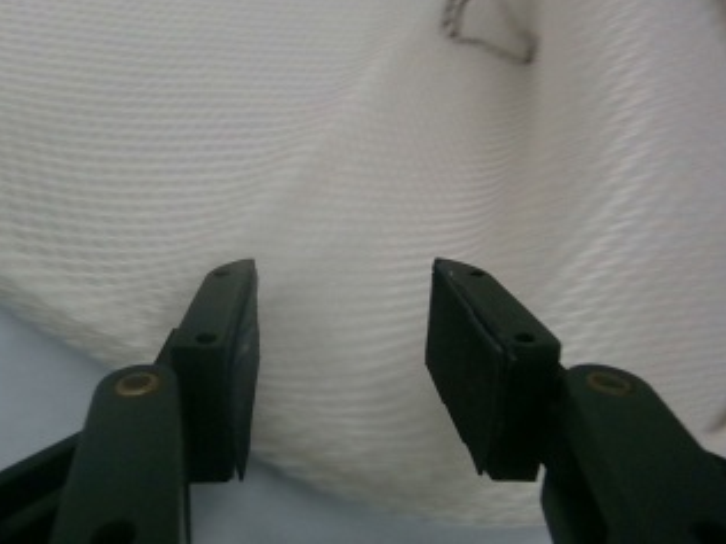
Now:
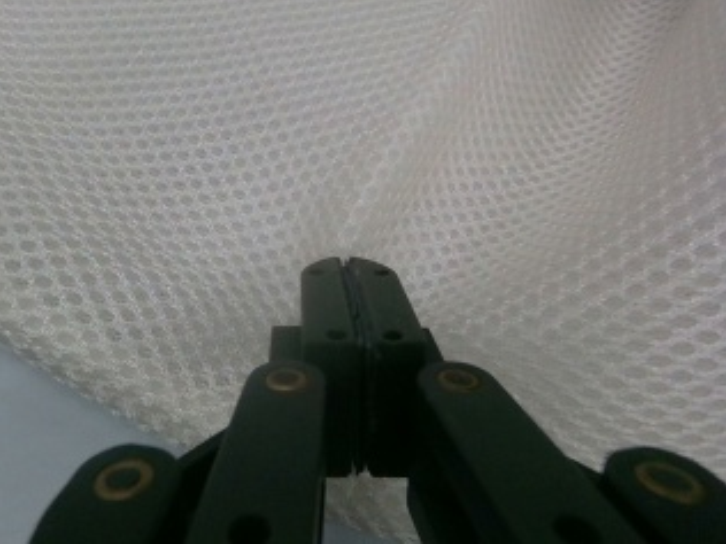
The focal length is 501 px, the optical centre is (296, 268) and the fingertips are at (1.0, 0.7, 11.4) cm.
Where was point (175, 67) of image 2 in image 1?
[140, 101]
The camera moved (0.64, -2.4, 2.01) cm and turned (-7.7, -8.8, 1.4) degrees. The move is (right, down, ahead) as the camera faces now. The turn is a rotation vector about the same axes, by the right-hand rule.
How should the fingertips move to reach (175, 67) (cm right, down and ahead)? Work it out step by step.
Match in image 1: (140, 101)
Lens distortion: small
With the camera's turn undone = (140, 101) rotated by (7.7, 8.8, -1.4) degrees = (210, 33)
Shift in x = 210 − 175 = 35 px
Pixels from centre = 210 − 296 = -86 px
Depth = (focal length × move right − pixels from centre × move ahead) ÷ shift = (501 × 0.64 − (-86) × 2.01) ÷ 35 = (320.64 − (-172.86)) ÷ 35 = 493.5 ÷ 35 = 14.1 cm
Right of the camera = (x − centre x) × depth ÷ focal length = (175 − 296) × 14.1 ÷ 501 = -3.4 cm
Down from the camera = (y − centre y) × depth ÷ focal length = (67 − 268) × 14.1 ÷ 501 = -5.7 cm
From the fingertips = (right, down, depth) − fingertips = (-3.4, -5.7, 14.1) − (1.0, 0.7, 11.4) = (-4.4, -6.4, 2.7) cm
Between the fingers? no
